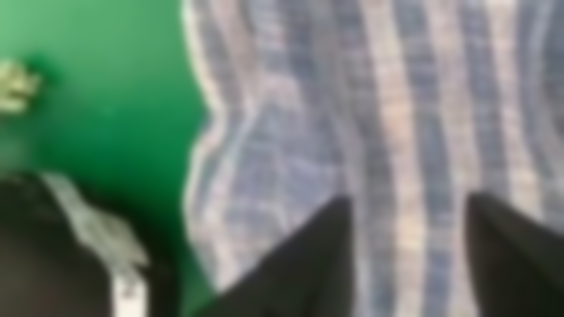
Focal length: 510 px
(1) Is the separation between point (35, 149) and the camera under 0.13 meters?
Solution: No
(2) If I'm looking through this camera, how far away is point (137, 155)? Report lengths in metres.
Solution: 0.21 meters
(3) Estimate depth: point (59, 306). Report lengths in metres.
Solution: 0.15 meters
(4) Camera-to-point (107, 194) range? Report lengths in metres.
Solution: 0.22 meters
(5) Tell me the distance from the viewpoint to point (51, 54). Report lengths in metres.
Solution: 0.19 meters
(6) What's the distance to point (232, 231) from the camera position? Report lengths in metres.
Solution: 0.17 meters
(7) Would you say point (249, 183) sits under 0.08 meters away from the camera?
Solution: No
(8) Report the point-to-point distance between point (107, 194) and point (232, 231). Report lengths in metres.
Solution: 0.07 meters
